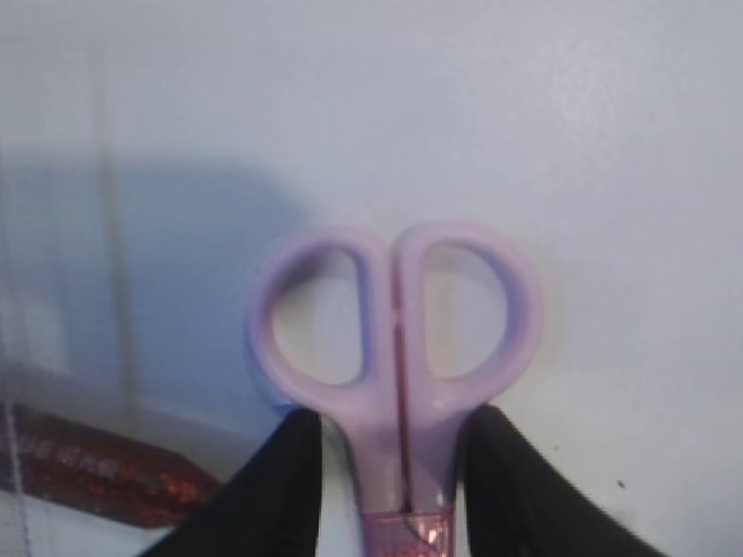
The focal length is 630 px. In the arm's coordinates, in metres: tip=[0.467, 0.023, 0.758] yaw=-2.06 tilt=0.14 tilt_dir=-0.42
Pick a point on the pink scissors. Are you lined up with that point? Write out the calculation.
Pink scissors: at (394, 346)
Going straight down, the gripper lands at: (393, 450)
Gap right in the picture ≈ 0.000 m
Gap up in the picture ≈ 0.023 m
Picture right, in the arm's axes = (cos(yaw), sin(yaw)) = (cos(-2.06), sin(-2.06)) = (-0.470, -0.883)
Picture up, in the arm's axes = (-sin(yaw), cos(yaw)) = (0.883, -0.470)
Move = gap right × picture right + gap up × picture up = 0.000 × (-0.470, -0.883) + 0.023 × (0.883, -0.470) = (0.020, -0.011) m
New position = tip + move = (0.467, 0.023) + (0.020, -0.011) = (0.487, 0.012) m
Length of the move = √(0.020² + (-0.011)²) = 0.023 m
Lined up (within 0.02 m)? 0.023 ≥ 0.02, so no
